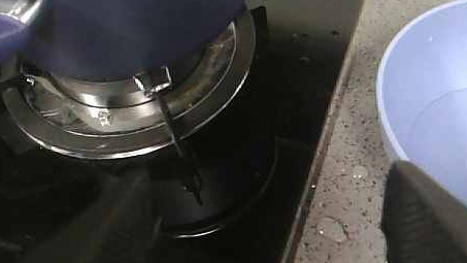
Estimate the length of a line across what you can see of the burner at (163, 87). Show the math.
Real span: about 15.1 cm
Edges: (16, 122), (248, 68)
Apparent span = sqrt((248 - 16)^2 + (122 - 68)^2) = 238 px
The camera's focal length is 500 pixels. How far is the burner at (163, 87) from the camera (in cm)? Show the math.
Depth = focal length * real span / apparent span = 500 * 15.1 / 238 = 31.7 cm
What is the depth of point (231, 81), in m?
0.34
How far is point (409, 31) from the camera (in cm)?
27.6
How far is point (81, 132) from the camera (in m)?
0.32
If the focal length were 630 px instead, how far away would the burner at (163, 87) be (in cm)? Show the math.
Depth = focal length * real span / apparent span = 630 * 15.1 / 238 = 40.0 cm
